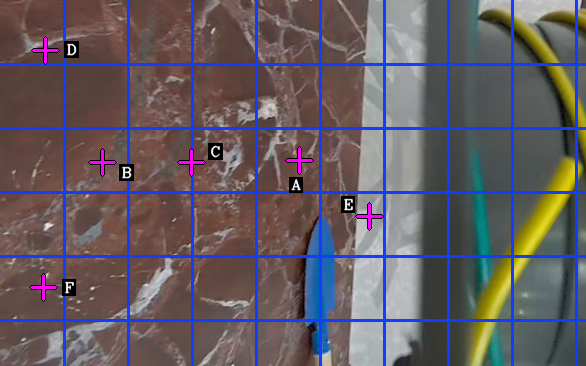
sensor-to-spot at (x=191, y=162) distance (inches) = 15.8
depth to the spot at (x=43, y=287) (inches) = 13.0
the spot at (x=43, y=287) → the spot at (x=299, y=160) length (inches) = 9.3
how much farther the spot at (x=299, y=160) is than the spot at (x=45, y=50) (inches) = 7.9
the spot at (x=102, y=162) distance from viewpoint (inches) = 13.7
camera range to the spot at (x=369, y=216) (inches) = 27.1
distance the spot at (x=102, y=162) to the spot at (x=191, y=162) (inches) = 2.7
